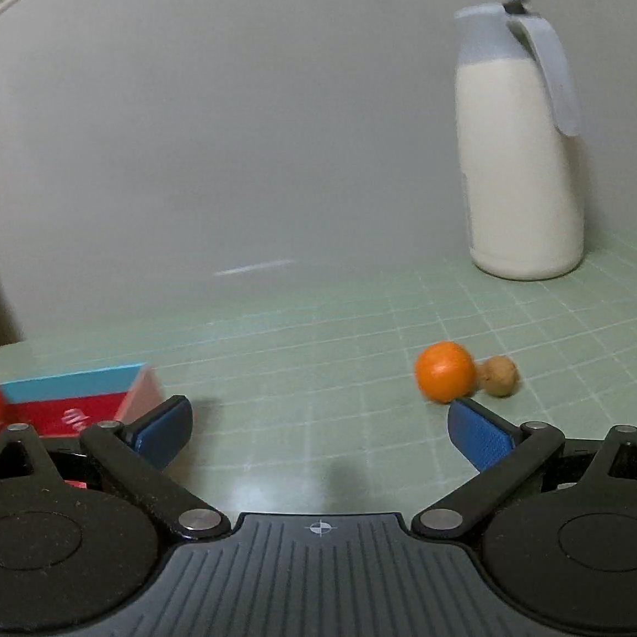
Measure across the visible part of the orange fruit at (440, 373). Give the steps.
True size ≈ 3.8 cm
Endpoints: (417, 384), (472, 359)
Size in the image = √((472 − 417)² + (384 − 359)²) = 60 px
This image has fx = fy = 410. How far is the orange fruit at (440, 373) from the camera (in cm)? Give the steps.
Depth = focal length × true size ÷ size in the image = 410 × 3.8 ÷ 60 = 26.0 cm
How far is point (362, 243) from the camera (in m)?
0.504
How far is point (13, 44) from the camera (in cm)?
39.9
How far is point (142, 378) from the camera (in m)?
0.251
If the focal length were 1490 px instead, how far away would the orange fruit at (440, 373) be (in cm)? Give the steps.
Depth = focal length × true size ÷ size in the image = 1490 × 3.8 ÷ 60 = 94.4 cm
